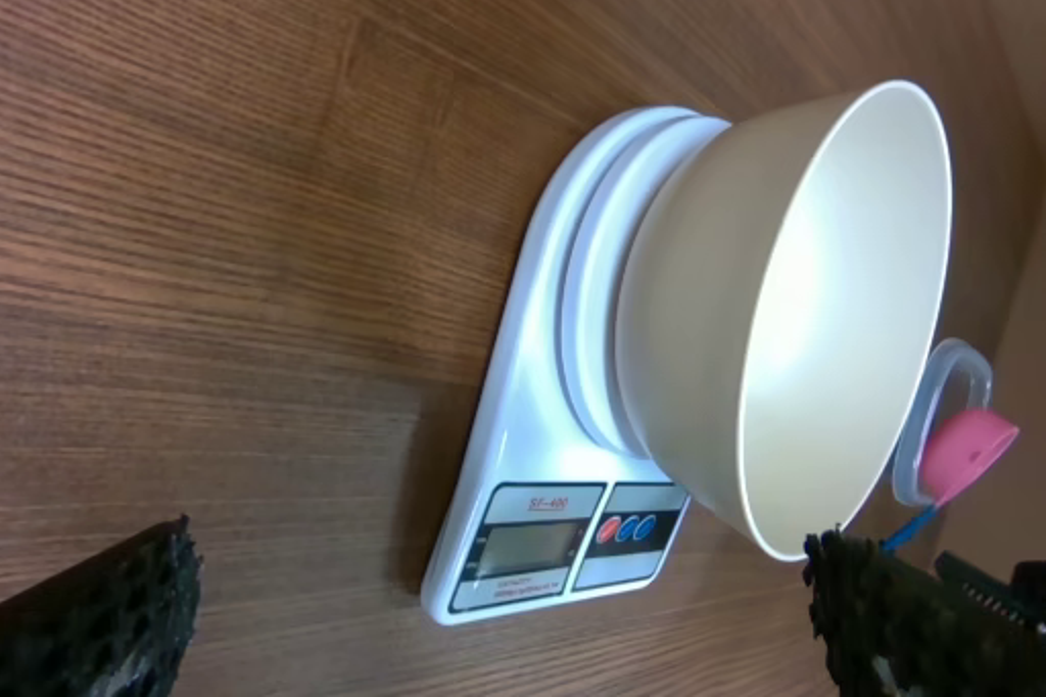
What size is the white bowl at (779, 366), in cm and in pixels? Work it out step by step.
Actual size ≈ 13.0 cm
Opposite edges: (710, 508), (848, 95)
Size in the image = √((848 - 710)² + (508 - 95)²) = 435 px
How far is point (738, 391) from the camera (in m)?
0.178
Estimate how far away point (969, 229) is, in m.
0.644
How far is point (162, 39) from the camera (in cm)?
16.0
